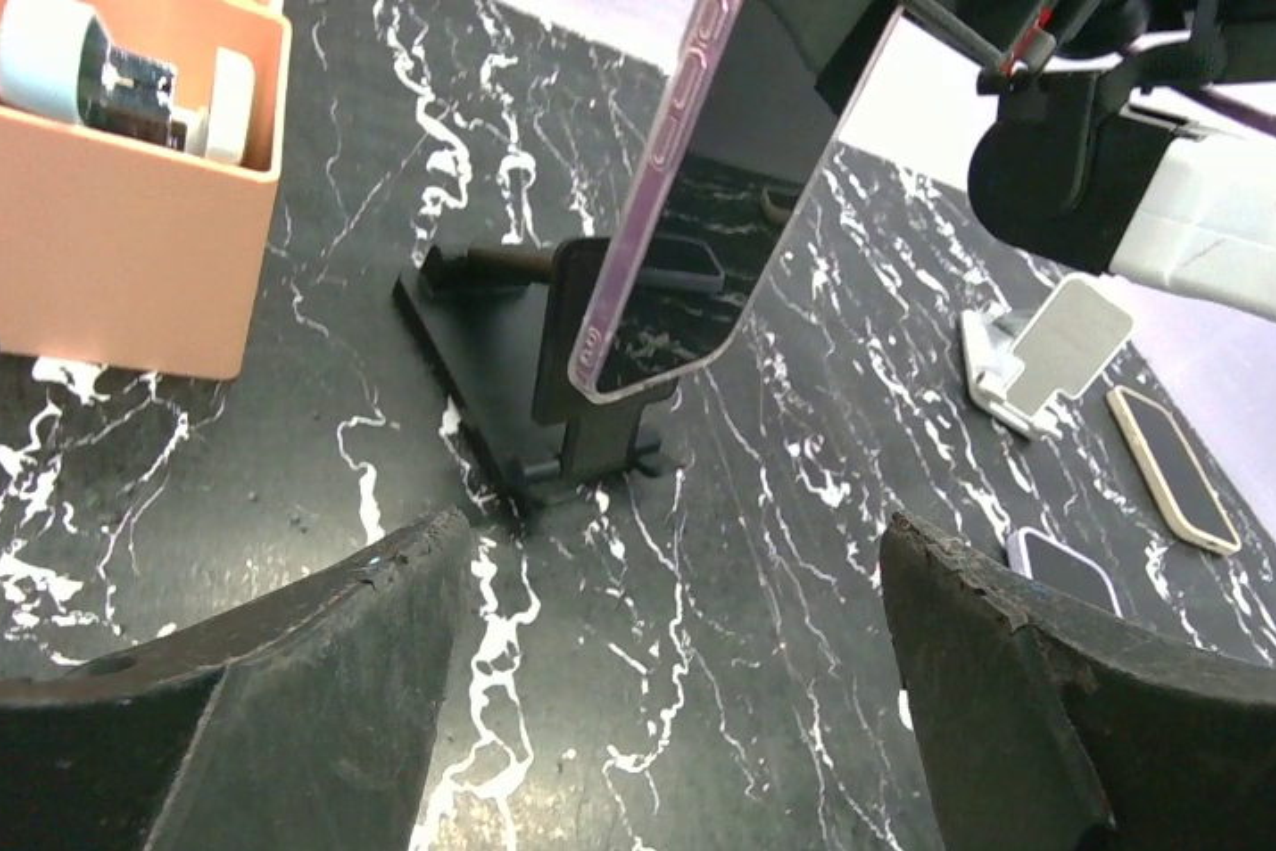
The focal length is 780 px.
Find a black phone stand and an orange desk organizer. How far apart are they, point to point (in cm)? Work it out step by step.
Black phone stand: pixel (491, 302), depth ≈ 33.9 cm
Orange desk organizer: pixel (102, 227), depth ≈ 20.5 cm
Gap in the image plane ≈ 7.1 cm
Depth gap = 33.9 - 20.5 = 13.4 cm
Straight-line distance = √(gap in the image plane² + depth gap²) = √(7.1² + 13.4²) = 15.2 cm
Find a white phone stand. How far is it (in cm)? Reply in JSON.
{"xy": [1037, 352], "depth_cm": 51.4}
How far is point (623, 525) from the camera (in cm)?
31.4
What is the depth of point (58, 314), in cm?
22.4
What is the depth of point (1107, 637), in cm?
8.4
